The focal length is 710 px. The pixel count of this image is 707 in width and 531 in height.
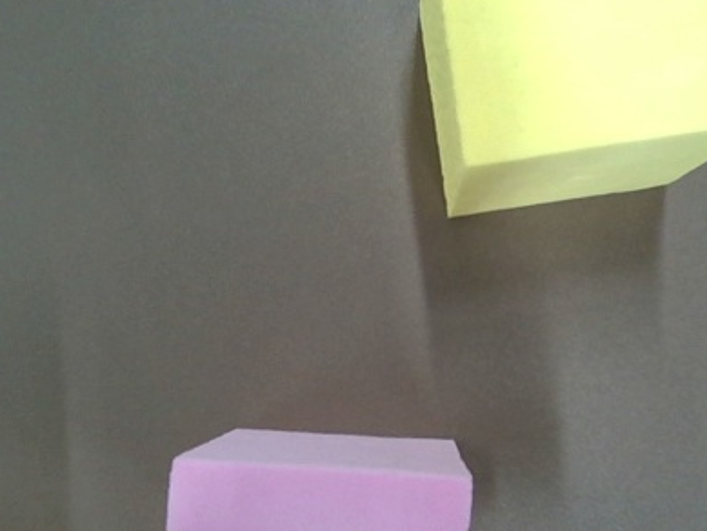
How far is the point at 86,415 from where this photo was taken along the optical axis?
0.662 ft

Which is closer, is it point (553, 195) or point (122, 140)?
point (553, 195)

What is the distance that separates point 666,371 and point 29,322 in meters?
0.181

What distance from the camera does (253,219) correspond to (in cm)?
20.4

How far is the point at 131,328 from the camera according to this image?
0.203m

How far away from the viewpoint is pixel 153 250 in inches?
8.08

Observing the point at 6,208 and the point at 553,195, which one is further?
the point at 6,208

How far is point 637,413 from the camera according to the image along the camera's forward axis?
7.47 inches

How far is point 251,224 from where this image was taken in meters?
0.204

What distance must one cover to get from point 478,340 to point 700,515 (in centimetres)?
7.9

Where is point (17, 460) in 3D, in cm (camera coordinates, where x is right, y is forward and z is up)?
(-9.6, 20.2, -5.6)

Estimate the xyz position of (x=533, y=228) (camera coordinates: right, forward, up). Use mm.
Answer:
(51, 198, 10)

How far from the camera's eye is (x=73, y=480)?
0.657 ft

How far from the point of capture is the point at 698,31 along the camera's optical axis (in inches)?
5.49

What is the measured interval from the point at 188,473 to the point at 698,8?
5.35 inches

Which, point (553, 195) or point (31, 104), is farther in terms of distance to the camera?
point (31, 104)

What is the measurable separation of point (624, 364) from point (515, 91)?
9.1cm

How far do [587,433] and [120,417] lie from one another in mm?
132

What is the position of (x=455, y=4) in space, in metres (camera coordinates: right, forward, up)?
(0.020, 0.144, 0.051)

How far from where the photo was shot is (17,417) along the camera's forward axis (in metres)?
0.203

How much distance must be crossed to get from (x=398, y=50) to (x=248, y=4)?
0.149 feet
